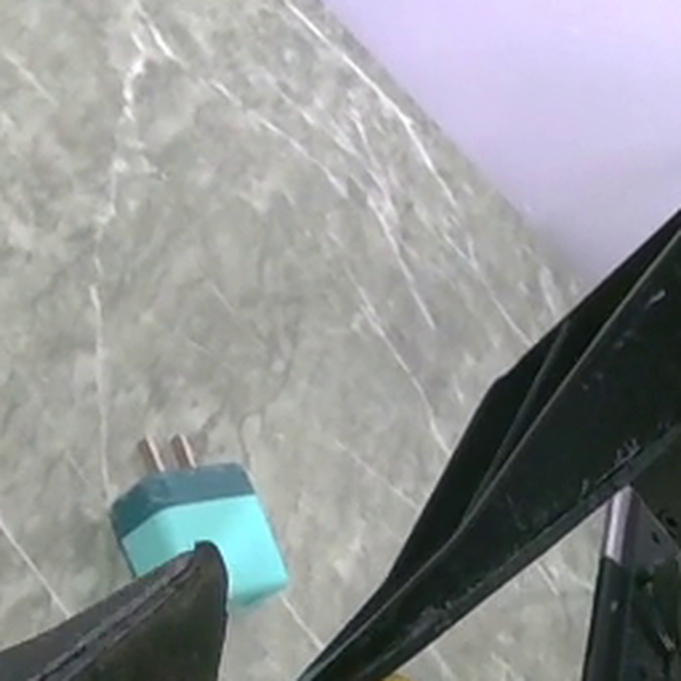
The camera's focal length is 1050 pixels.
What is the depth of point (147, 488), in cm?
31.7
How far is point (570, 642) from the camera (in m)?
0.483
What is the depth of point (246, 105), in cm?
51.3
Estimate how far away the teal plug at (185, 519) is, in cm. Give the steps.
Real size: about 5.5 cm
Edges: (127, 491), (286, 567)
Size in the image = sqrt((286 - 127)^2 + (567 - 491)^2) = 176 px
Depth = focal length * real size / size in the image = 1050 * 5.5 / 176 = 32.8 cm
